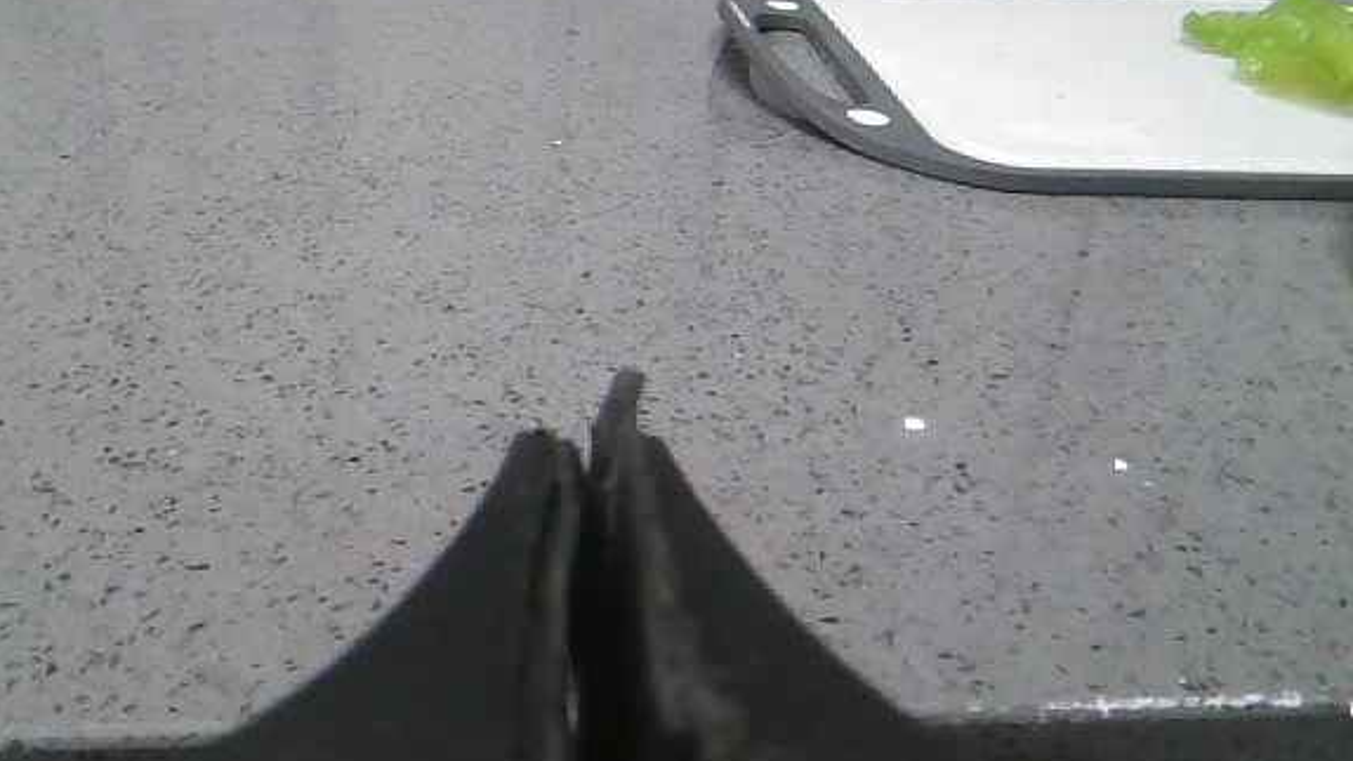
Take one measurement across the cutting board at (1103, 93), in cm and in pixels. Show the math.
Real size ≈ 22.3 cm
Endpoints: (745, 82), (1299, 100)
Size in pixels = √((1299 - 745)² + (100 - 82)²) = 554 px
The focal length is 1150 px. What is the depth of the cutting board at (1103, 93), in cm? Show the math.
Depth = focal length × real size / size in pixels = 1150 × 22.3 / 554 = 46.3 cm
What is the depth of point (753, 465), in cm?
24.3
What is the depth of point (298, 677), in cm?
18.6
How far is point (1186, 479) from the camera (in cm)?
24.8
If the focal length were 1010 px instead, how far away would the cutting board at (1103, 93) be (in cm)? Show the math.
Depth = focal length × real size / size in pixels = 1010 × 22.3 / 554 = 40.7 cm
